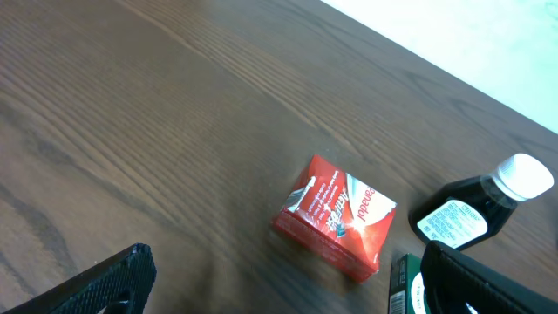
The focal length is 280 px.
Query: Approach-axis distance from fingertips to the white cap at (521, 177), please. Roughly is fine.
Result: Approximately 0.10 m.
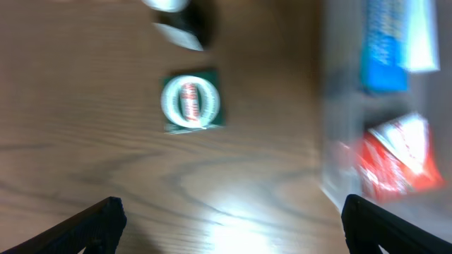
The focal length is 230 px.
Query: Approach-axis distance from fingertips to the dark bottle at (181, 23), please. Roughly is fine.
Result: Approximately 0.15 m.
